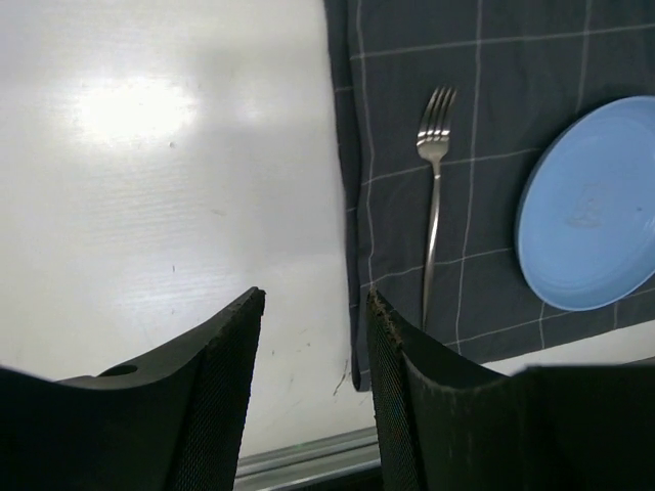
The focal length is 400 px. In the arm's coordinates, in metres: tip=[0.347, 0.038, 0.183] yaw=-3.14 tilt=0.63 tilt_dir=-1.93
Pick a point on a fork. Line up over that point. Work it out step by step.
Fork: at (434, 194)
Spot straight below the gripper: (264, 205)
Offset right in the image ≈ 0.139 m
Offset up in the image ≈ 0.005 m
Image right, in the arm's axes = (cos(yaw), sin(yaw)) = (cos(-3.14), sin(-3.14)) = (-1.000, -0.002)
Image up, in the arm's axes = (-sin(yaw), cos(yaw)) = (0.002, -1.000)
Move = offset right × image right + offset up × image up = 0.139 × (-1.000, -0.002) + 0.005 × (0.002, -1.000) = (-0.139, -0.005) m
Target = tip + move = (0.347, 0.038) + (-0.139, -0.005) = (0.208, 0.033) m
Length of the move = √((-0.139)² + (-0.005)²) = 0.139 m
Lined up to begin with (within 0.02 m)? 0.139 ≥ 0.02, so no
